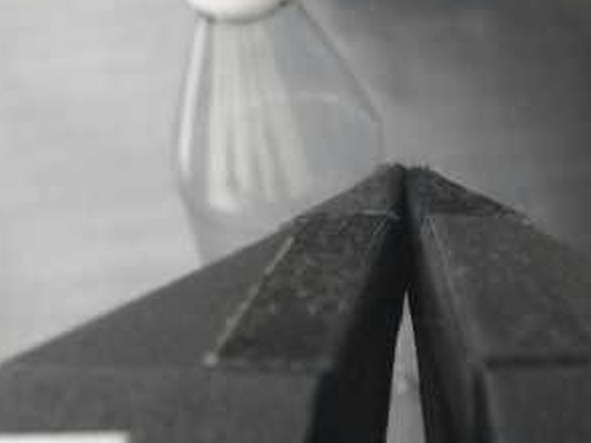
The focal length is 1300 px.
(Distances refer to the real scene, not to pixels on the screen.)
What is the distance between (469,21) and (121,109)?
0.574 feet

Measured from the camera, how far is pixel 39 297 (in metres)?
0.541

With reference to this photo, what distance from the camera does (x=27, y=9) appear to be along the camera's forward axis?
2.299 feet

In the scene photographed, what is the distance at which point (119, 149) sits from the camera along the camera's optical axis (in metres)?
0.603

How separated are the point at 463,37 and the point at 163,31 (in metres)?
0.155

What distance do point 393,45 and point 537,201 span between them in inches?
5.26

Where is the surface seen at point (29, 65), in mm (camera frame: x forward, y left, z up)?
(662, 133, 79)

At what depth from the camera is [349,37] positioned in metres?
0.641

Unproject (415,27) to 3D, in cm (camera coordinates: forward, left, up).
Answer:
(64.0, -5.9, 9.6)

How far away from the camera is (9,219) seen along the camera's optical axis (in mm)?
579

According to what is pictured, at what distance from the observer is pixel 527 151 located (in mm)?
560

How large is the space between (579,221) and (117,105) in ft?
0.762

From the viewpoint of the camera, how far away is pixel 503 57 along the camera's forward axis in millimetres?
612

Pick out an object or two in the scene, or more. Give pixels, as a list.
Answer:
- bottle (265,119)

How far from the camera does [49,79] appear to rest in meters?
0.651
